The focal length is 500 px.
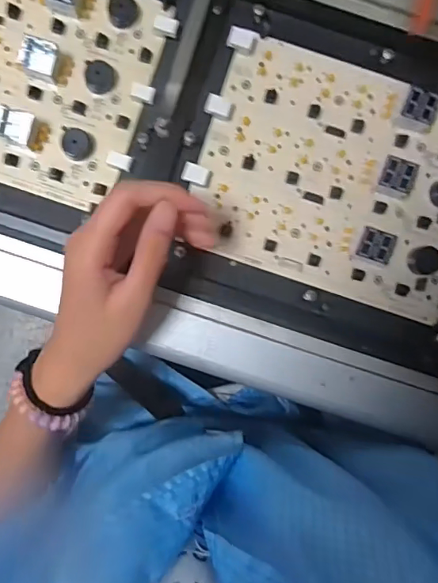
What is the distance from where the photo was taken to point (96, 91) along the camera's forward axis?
363 millimetres

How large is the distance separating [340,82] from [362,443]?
0.271 meters

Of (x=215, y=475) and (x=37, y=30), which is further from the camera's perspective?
(x=37, y=30)

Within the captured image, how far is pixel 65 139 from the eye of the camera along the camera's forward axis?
13.93 inches

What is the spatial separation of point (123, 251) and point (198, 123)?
0.131 metres

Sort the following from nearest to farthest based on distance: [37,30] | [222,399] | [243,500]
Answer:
[243,500] < [37,30] < [222,399]

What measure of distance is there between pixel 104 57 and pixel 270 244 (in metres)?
0.188

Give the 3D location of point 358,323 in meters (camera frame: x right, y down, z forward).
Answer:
(0.102, 0.023, 0.382)

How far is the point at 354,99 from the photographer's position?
0.383 m

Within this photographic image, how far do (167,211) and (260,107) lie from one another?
142 millimetres

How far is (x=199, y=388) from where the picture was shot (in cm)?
50.2

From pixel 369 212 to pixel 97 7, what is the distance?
25.6cm

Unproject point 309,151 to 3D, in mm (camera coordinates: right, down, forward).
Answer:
(67, -107, 379)

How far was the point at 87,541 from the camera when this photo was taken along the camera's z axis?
243 mm

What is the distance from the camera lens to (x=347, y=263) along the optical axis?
382 mm

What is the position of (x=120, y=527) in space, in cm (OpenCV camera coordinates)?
(-4.9, 11.4, 24.4)

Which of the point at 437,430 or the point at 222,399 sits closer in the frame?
the point at 437,430

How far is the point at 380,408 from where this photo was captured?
378mm

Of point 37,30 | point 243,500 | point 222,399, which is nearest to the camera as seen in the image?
point 243,500

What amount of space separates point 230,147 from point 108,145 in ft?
0.299

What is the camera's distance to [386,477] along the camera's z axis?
0.313 m

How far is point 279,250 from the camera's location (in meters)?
0.378
